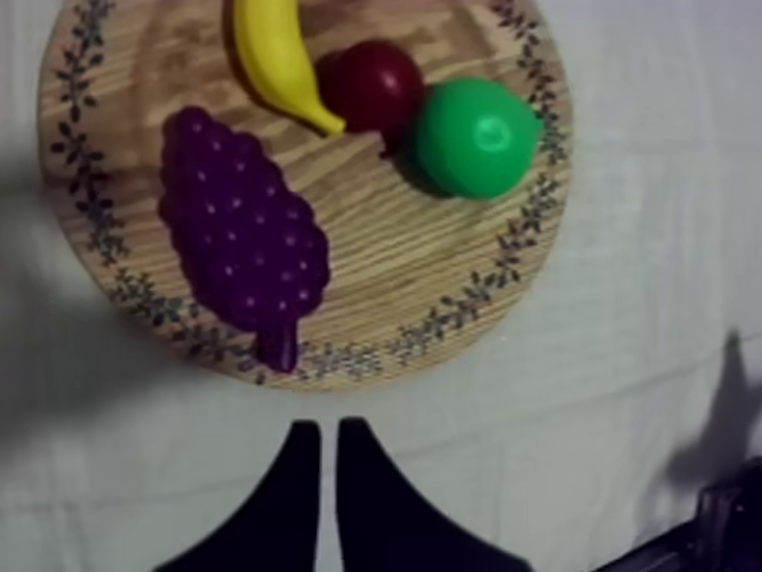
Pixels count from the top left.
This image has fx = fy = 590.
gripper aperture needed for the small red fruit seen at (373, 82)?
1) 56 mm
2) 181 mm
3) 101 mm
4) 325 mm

1) 56 mm

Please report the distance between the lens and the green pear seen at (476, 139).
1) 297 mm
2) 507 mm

1) 297 mm

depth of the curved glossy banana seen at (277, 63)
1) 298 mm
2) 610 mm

1) 298 mm

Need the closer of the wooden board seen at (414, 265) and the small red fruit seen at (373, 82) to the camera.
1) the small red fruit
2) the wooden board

1) the small red fruit

